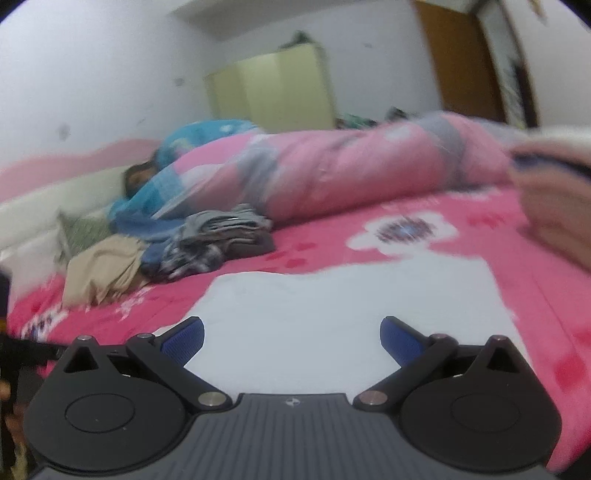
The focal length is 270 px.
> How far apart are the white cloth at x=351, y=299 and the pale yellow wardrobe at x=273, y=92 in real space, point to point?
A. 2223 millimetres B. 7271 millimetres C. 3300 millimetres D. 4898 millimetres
A.
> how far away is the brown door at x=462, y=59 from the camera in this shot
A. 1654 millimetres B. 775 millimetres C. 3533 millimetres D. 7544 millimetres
A.
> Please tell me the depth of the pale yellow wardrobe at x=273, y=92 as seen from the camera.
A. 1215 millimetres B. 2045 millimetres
B.
